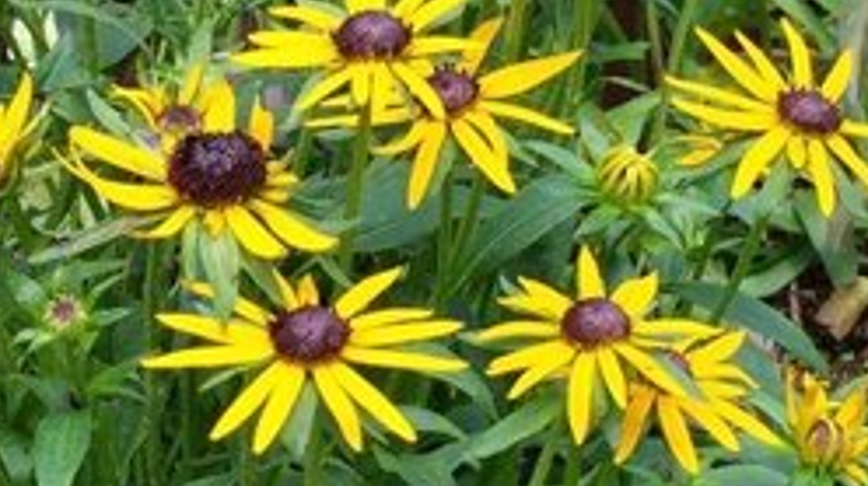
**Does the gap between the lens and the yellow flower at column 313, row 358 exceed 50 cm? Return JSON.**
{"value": true}

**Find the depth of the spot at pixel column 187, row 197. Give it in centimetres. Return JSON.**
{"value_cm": 85.8}

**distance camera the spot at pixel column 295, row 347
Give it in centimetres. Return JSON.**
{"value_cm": 83.9}

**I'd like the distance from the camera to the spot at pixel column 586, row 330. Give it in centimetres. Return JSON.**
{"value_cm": 85.4}

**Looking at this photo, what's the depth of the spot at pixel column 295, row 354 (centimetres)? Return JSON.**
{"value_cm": 83.9}

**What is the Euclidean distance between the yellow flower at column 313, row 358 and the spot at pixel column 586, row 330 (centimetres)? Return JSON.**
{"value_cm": 6.1}

